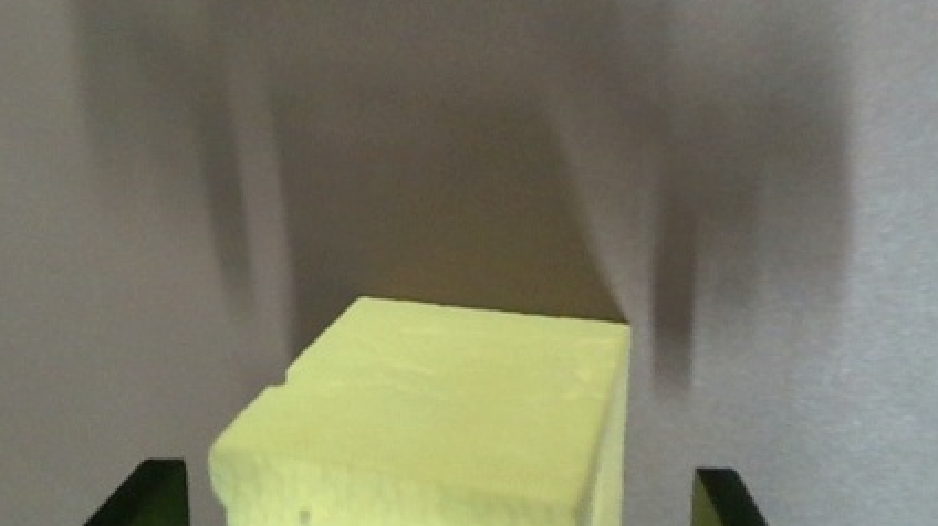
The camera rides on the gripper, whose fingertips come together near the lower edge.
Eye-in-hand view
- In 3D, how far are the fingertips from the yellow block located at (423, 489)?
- Straight-line range from the fingertips to the yellow block located at (423, 489): 4.6 centimeters.
